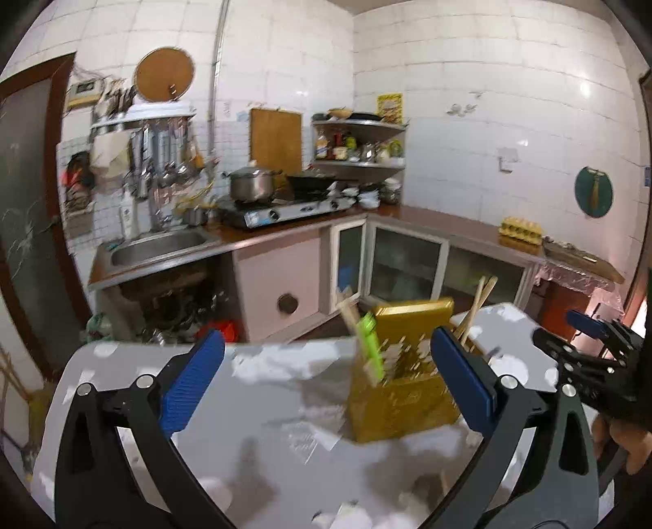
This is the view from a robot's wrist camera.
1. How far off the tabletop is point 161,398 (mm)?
250
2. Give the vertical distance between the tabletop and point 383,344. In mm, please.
108
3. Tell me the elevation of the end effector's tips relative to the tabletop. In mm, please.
231
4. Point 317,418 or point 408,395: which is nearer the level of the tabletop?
point 317,418
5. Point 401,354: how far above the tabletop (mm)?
88
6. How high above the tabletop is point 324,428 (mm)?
0
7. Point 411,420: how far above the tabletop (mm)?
42
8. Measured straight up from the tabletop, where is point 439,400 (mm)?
75
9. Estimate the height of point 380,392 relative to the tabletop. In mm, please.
113
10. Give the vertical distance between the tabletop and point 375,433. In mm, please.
25
